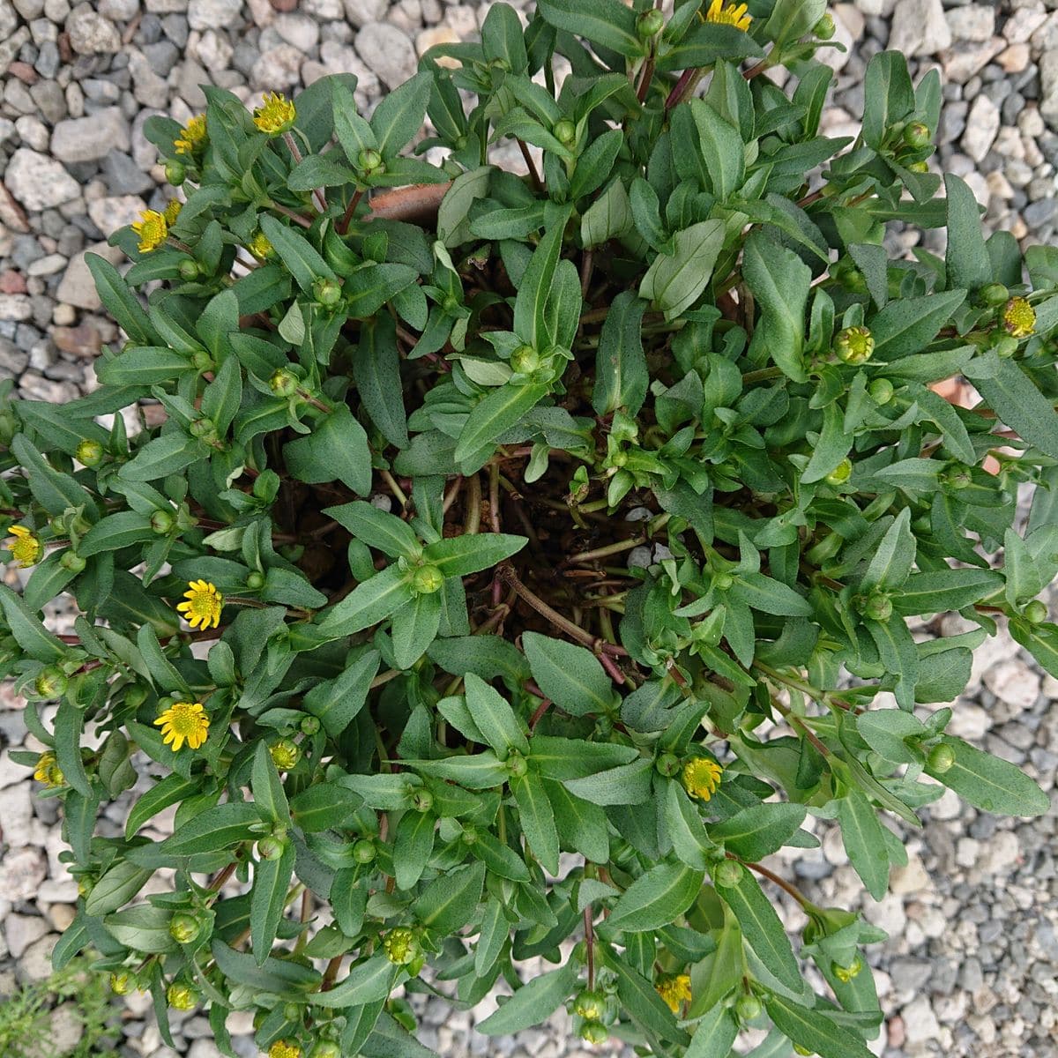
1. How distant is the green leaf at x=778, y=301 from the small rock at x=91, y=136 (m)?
My estimate is 0.360 metres.
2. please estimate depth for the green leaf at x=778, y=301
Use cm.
It's roughly 41.2 centimetres from the lens.
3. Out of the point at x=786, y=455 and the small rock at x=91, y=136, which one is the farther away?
The farther one is the small rock at x=91, y=136.
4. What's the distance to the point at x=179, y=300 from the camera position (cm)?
Its depth is about 46.9 centimetres.
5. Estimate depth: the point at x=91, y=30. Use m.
I'd say 0.630 metres.
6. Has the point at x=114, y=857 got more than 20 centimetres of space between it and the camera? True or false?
true
